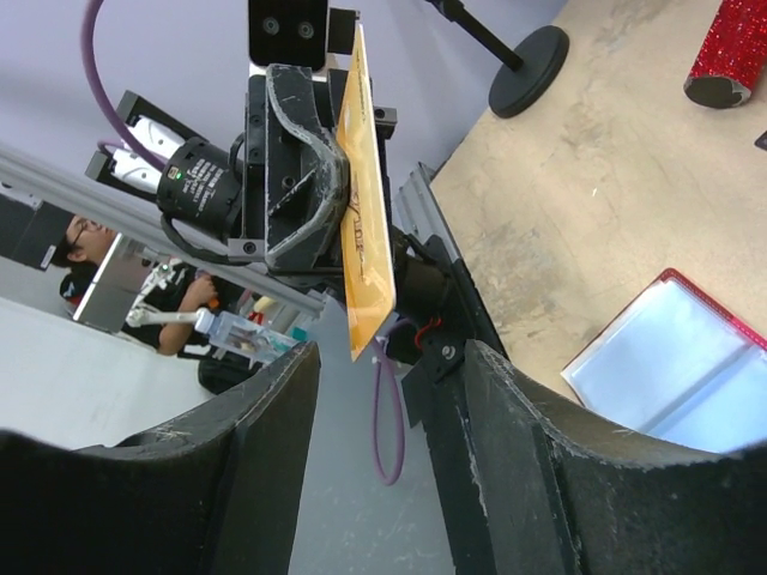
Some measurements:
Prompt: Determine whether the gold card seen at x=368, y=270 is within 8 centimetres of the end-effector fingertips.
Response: yes

